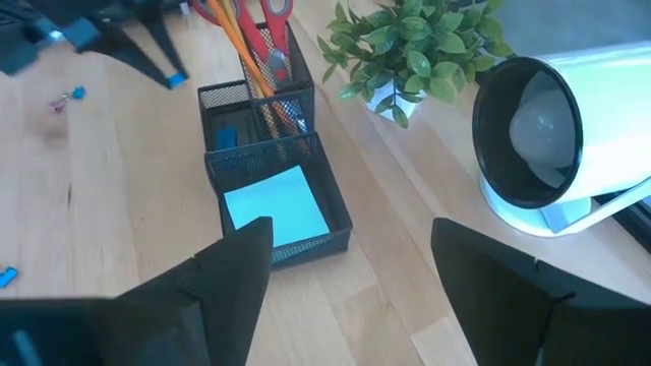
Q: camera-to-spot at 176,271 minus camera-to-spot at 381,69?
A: Just about -23.6 cm.
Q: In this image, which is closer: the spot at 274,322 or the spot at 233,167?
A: The nearer one is the spot at 274,322.
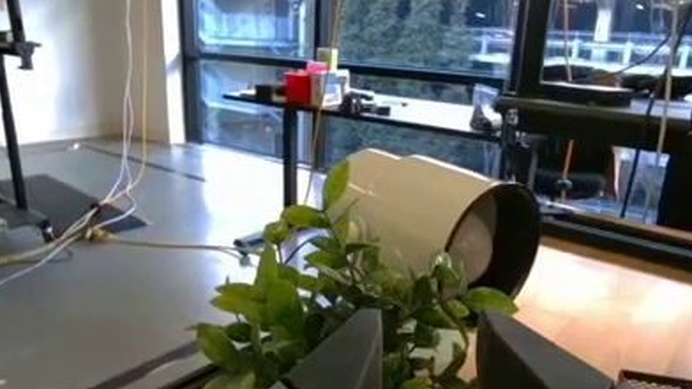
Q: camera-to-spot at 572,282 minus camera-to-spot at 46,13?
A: Just about -360.7 cm.
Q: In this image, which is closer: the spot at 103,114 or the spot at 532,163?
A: The nearer one is the spot at 532,163.
